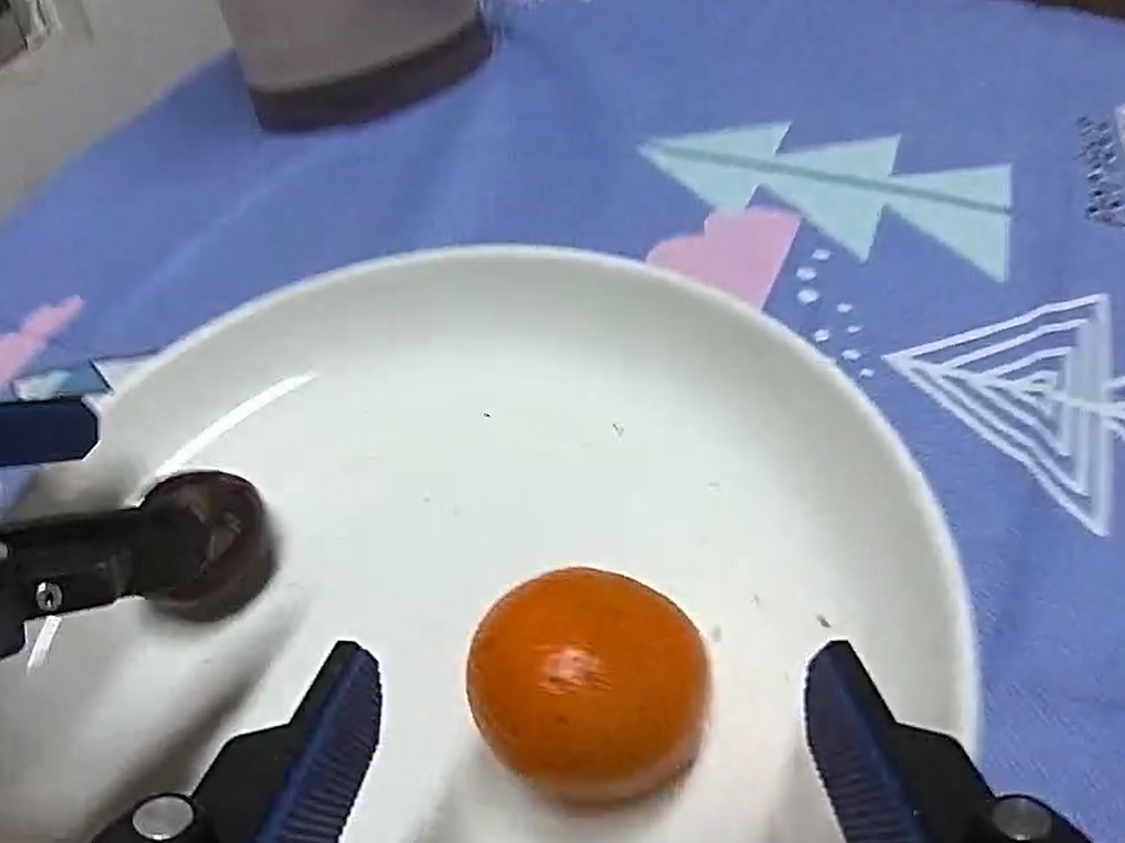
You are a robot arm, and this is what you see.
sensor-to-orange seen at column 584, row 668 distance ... 14.0 cm
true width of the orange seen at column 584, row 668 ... 4.5 cm
